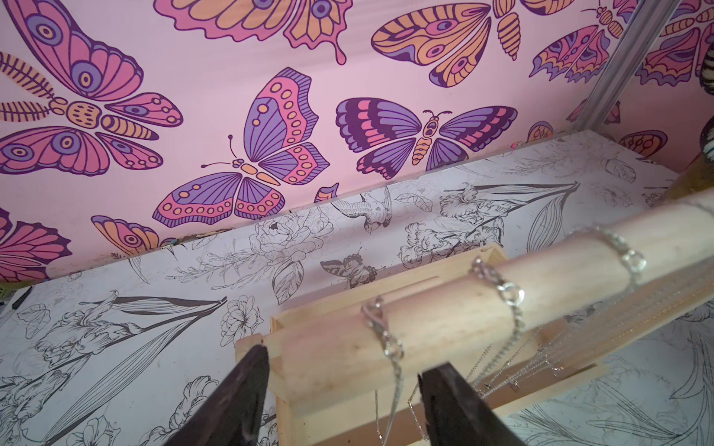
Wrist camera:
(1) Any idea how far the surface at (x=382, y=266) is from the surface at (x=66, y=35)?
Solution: ~44.5 centimeters
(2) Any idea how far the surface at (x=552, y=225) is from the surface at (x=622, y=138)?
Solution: ~34.2 centimeters
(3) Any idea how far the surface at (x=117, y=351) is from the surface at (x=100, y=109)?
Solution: ~28.8 centimeters
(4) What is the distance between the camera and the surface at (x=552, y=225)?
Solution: ~38.4 centimeters
